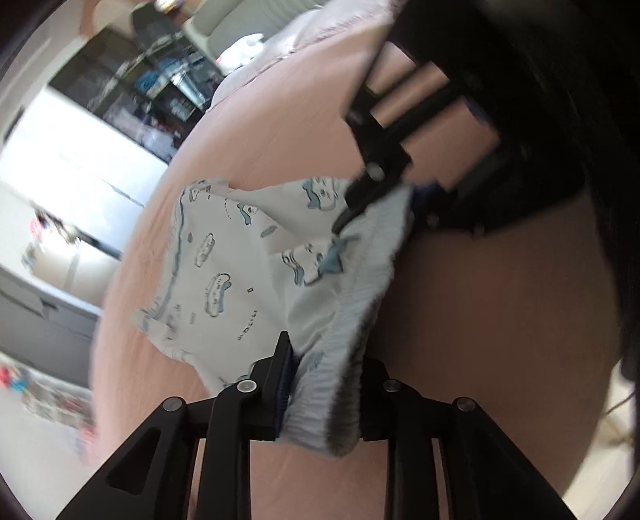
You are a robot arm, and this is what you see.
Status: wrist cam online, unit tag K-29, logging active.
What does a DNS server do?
It translates domain names into IP addresses.
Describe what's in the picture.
Black gripper fingers are around a white patterned piece of fabric with a ribbed edge on a pink padded surface, with another black gripper at the upper right and a room with cabinets behind.
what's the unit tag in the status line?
The unit tag is K-29.
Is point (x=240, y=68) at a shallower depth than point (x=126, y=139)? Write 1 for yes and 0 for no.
1
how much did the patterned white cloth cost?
I can't tell its price from the photo.
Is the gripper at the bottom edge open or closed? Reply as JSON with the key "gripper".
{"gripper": "open"}
